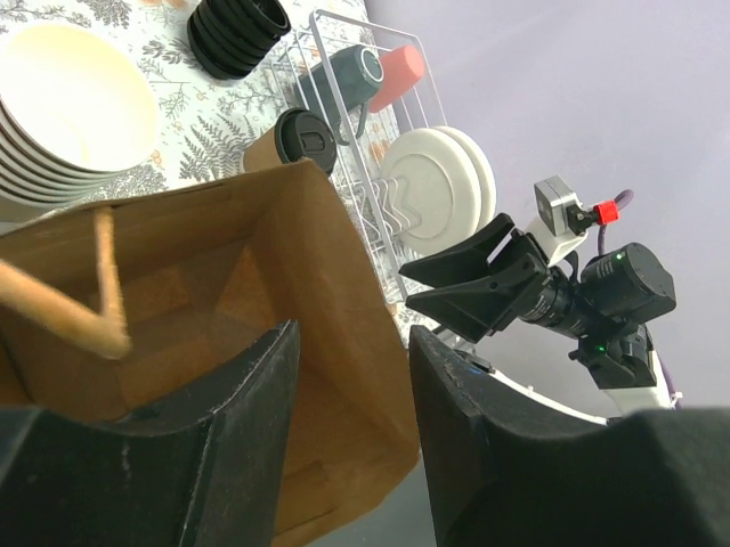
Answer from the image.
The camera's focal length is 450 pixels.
> Along the approach vector, what's the offset from the TCP to the small bowl located at [80, 99]?
The small bowl located at [80, 99] lies ahead of the gripper tips, along the gripper axis, by 16.0 centimetres.
> Sideways adjustment for the small bowl located at [80, 99]?
The left/right displacement of the small bowl located at [80, 99] relative to the tool tip is 15.9 centimetres to the left.
